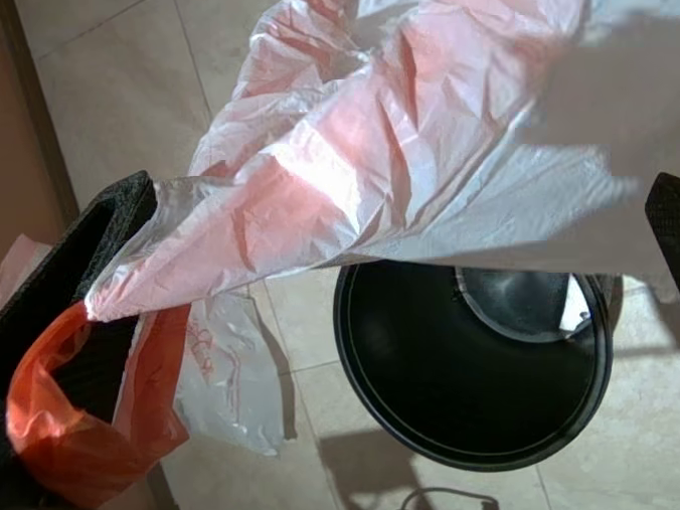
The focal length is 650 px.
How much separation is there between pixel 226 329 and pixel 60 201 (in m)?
0.384

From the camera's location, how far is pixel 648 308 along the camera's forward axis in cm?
76.4

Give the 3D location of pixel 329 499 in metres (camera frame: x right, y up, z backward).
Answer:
(-0.017, -0.359, -0.981)

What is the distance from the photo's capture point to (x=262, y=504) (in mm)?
1032

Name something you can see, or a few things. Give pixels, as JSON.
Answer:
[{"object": "red handle", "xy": [72, 417]}]

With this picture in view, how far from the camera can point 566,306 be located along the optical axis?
0.774 m

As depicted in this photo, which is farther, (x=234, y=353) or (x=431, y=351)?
(x=234, y=353)

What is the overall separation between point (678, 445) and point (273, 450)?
51.9 cm

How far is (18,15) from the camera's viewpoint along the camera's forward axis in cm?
110.3

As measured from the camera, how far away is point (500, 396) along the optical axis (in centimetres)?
71.2

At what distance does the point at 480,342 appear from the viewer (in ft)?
2.673

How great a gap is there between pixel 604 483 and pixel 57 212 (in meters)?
0.909

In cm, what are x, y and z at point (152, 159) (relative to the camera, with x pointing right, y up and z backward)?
(-29.8, 15.2, -102.6)

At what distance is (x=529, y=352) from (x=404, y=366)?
0.186 m

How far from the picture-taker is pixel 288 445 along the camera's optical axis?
0.998m

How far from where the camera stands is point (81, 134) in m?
1.078

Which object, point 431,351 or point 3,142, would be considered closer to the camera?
point 431,351

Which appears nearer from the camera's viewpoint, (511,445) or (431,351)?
(511,445)
